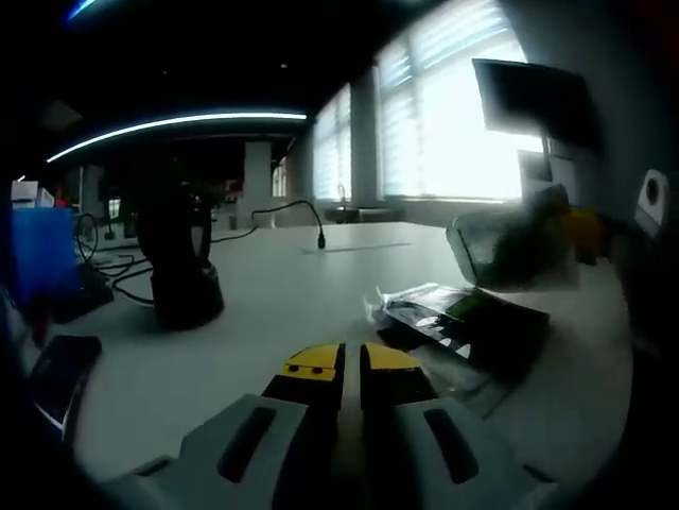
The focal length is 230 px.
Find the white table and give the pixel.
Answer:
[265,308]

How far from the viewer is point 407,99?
5.813ft

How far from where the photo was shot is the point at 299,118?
12.203 feet

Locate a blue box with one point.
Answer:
(36, 250)

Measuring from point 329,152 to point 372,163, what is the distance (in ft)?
4.81

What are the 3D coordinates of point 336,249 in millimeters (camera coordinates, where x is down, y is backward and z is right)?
(10, -530, -21)

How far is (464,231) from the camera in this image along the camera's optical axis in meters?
0.22

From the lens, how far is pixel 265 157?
189.96 inches

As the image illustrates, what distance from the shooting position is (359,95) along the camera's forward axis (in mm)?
2479

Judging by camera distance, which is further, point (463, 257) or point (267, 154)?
point (267, 154)

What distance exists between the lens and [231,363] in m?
0.13

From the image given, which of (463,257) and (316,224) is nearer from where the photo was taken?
(463,257)

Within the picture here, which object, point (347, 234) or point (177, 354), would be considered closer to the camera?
point (177, 354)

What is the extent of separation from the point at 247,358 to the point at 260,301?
0.347 ft

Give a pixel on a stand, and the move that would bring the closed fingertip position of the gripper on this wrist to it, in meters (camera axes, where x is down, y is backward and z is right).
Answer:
(180, 266), offset (-0.031, -0.039, -0.147)

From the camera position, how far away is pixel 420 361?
0.13m

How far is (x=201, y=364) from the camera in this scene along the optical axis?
120 millimetres

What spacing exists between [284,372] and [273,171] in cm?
553.7

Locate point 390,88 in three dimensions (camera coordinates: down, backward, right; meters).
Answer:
(-1.686, -1.971, 0.489)

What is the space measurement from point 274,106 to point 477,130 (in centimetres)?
357.9
